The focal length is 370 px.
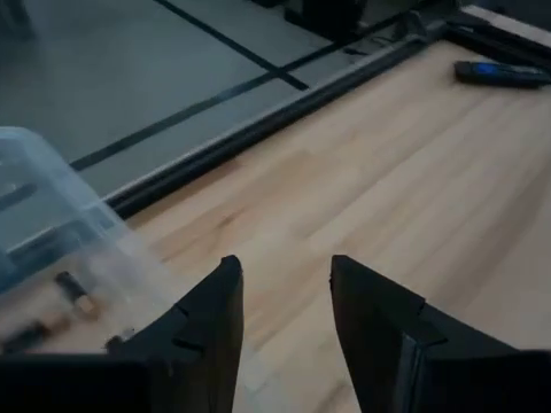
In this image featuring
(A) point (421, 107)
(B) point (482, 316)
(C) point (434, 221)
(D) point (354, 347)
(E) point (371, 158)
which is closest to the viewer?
(D) point (354, 347)

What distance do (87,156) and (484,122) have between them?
1541 millimetres

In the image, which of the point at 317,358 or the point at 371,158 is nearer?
the point at 317,358

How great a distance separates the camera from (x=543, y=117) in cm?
54.2

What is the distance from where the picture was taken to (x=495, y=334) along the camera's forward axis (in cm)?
32.5

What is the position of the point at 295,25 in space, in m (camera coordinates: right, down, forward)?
(0.132, -1.224, 2.535)

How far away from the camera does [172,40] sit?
228.1 centimetres

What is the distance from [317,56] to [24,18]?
1.786m

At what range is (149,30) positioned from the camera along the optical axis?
234.1 centimetres

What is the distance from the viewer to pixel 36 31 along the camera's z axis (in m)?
2.227

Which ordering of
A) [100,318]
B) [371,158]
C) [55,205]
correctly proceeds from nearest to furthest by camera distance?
[55,205], [100,318], [371,158]

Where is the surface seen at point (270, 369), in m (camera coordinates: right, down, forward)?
(-0.004, 0.126, 0.284)

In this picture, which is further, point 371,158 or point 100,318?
point 371,158

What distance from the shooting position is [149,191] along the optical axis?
36.7cm

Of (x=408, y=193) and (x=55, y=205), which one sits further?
(x=408, y=193)

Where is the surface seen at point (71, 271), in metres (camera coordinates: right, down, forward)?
(-0.181, 0.058, 0.316)

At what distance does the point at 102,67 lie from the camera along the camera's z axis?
2.035m

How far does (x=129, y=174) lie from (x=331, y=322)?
4.623 feet

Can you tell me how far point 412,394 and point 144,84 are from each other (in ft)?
7.062

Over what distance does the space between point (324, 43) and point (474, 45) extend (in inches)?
75.81

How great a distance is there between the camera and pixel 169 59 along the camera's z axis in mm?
2143

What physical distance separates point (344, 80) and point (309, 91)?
0.067 metres

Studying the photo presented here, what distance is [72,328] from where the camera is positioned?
28.4cm
